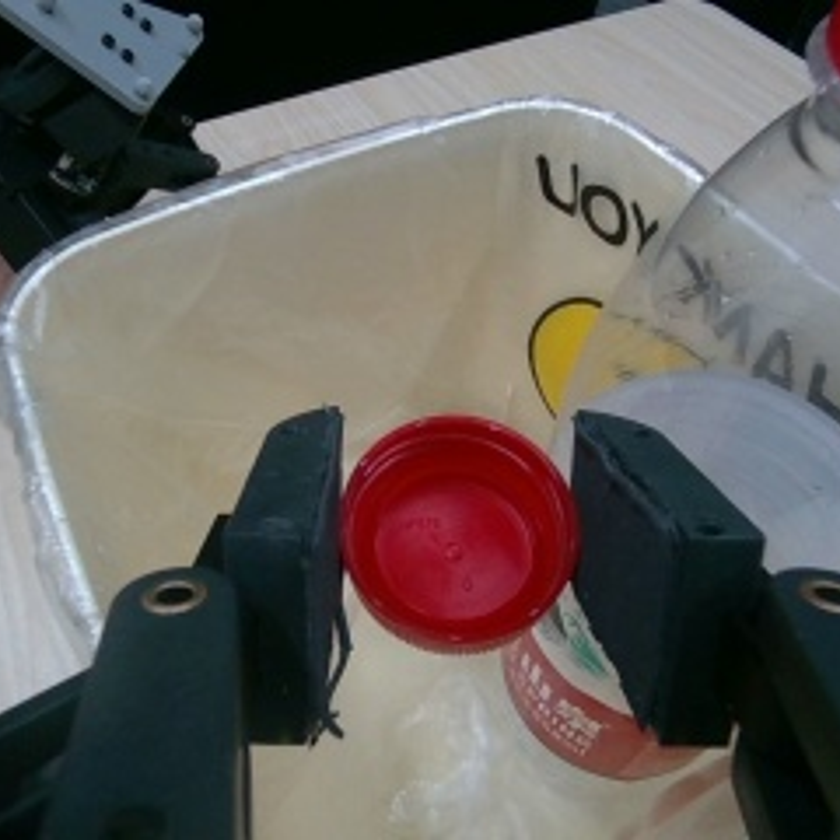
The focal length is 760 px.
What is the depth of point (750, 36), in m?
0.515
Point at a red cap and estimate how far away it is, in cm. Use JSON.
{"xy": [460, 512], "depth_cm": 9.8}
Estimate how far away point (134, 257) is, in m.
0.171
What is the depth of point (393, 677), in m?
0.247
